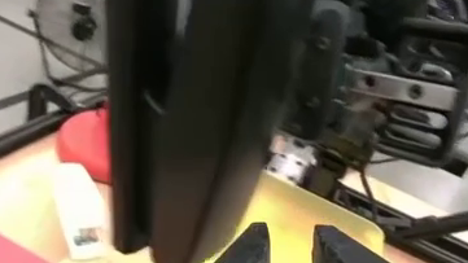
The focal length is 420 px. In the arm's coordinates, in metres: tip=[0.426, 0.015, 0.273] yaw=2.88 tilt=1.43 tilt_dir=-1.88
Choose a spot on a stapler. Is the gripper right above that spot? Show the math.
Stapler: pixel (208, 80)
Where the gripper would land: below the picture
Gap right in the picture: about -0.031 m
Gap up in the picture: about 0.027 m
Picture right, in the arm's axes = (cos(yaw), sin(yaw)) = (cos(2.88), sin(2.88)) = (-0.966, 0.259)
Picture up, in the arm's axes = (-sin(yaw), cos(yaw)) = (-0.259, -0.966)
Move = gap right * picture right + gap up * picture up = -0.031 * (-0.966, 0.259) + 0.027 * (-0.259, -0.966) = (0.023, -0.034) m
New position = tip + move = (0.426, 0.015) + (0.023, -0.034) = (0.449, -0.019) m
Distance to move = sqrt(0.023^2 + (-0.034)^2) = 0.041 m
Lined up (within 0.02 m)? 0.041 >= 0.02, so no
